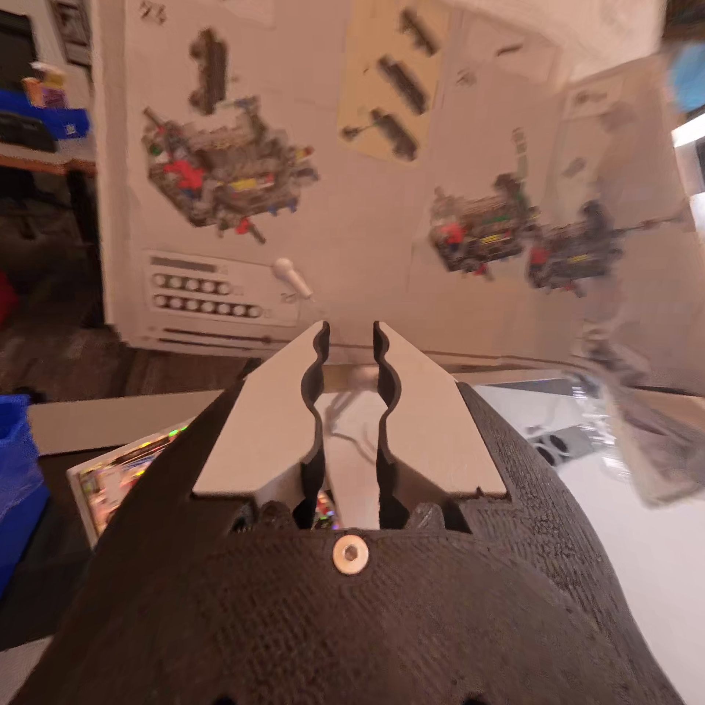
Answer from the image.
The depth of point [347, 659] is 1.6 inches.
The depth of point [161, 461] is 2.7 inches.
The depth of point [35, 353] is 48.2 inches.
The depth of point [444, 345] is 8.2 inches.
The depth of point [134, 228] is 5.7 inches.
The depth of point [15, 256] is 67.4 inches.
